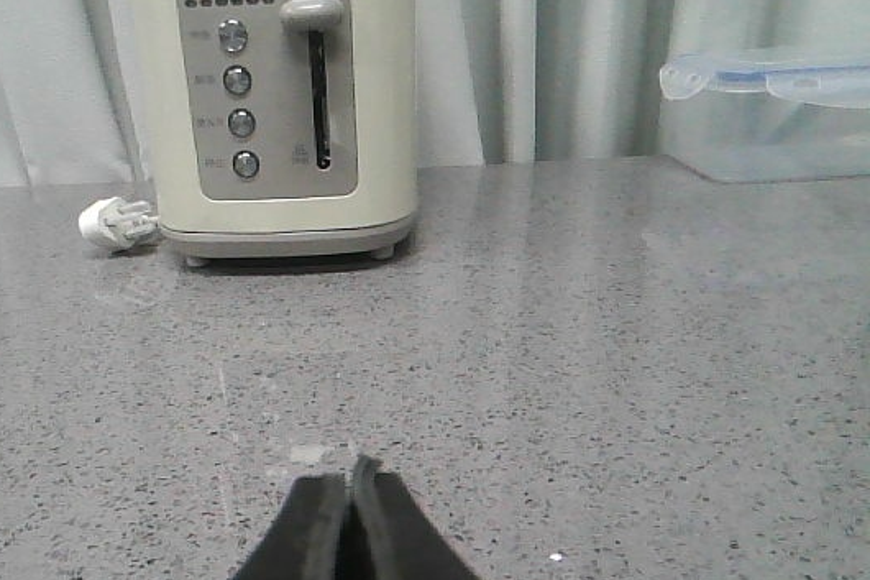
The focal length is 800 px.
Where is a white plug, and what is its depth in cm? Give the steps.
Position in the image: (117, 225)
Endpoints: (113, 197), (123, 249)
Span in pixels = √((123 - 113)² + (249 - 197)²) = 53 px
Actual span ≈ 3.2 cm
Depth = focal length · actual span / span in pixels = 800 · 3.2 / 53 = 48.3 cm
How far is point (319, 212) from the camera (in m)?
0.427
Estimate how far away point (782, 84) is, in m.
0.535
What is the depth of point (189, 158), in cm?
42.1
